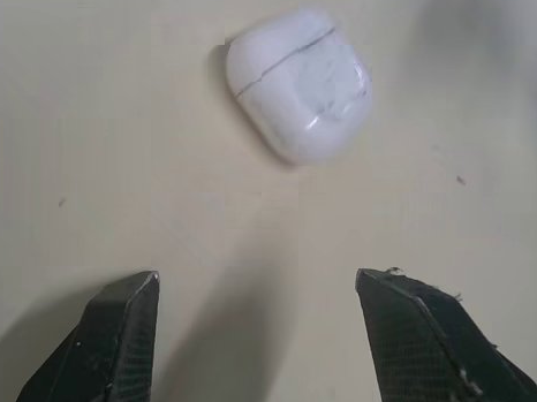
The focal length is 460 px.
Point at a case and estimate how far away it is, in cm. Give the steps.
Location: (300, 80)
Edge pixels: (260, 25), (344, 145)
Apparent size = √((344 - 260)² + (145 - 25)²) = 146 px
Physical size ≈ 4.3 cm
Depth = focal length × physical size / apparent size = 460 × 4.3 / 146 = 13.5 cm
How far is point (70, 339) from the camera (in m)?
0.08
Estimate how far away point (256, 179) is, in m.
0.13
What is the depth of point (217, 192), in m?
0.12
